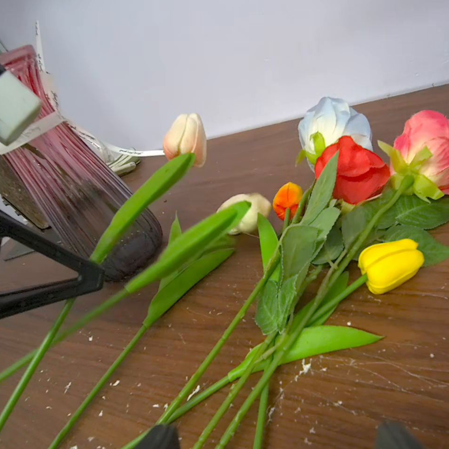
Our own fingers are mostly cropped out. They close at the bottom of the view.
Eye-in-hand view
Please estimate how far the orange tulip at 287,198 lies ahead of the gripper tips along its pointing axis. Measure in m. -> around 0.254 m
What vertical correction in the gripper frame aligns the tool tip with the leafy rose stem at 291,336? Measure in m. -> down by 0.060 m
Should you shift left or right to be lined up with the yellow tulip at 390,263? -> right
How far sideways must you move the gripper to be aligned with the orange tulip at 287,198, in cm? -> right by 2.5 cm
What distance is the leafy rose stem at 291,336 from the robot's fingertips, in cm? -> around 13.7 cm
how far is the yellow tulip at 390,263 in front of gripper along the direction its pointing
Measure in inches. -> around 5.5 in
